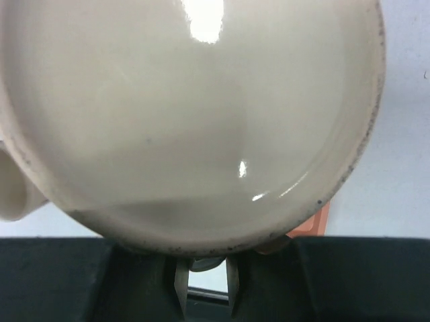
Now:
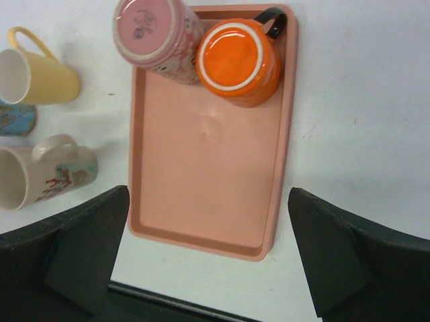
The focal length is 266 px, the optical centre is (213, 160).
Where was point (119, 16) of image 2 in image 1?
out of view
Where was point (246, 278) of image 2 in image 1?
hidden
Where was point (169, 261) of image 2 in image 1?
hidden
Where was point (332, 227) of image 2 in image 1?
on the gripper
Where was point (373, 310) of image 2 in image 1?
on the gripper
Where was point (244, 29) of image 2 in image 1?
out of view
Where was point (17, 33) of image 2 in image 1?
out of view
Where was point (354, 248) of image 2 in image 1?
on the gripper
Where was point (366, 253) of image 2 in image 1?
on the gripper
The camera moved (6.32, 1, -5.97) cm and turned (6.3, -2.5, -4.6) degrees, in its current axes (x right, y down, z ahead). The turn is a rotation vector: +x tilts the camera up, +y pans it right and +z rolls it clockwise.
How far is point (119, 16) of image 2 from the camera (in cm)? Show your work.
Match in image 1: out of view, so can't triangulate
Depth ≈ 27.6 cm
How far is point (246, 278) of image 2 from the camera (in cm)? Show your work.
Match in image 1: hidden, so can't triangulate
Depth ≈ 40.6 cm
